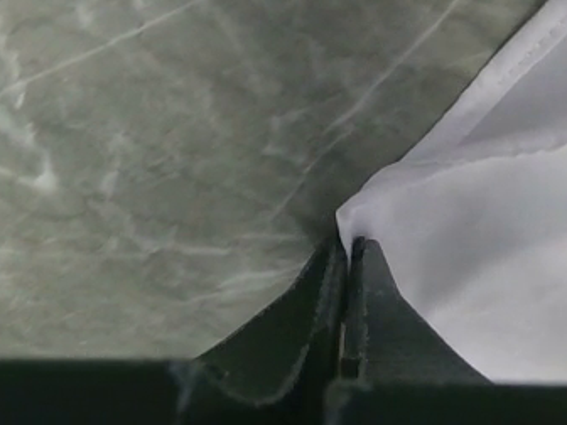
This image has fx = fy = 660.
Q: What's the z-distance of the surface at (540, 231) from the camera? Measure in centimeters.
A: roughly 15.2cm
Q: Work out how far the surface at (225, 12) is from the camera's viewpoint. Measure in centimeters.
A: roughly 11.7cm
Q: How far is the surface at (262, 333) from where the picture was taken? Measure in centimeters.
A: roughly 9.3cm
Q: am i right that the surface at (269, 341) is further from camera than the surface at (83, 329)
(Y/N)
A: N
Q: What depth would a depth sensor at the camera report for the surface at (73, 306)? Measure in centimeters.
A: roughly 16.1cm
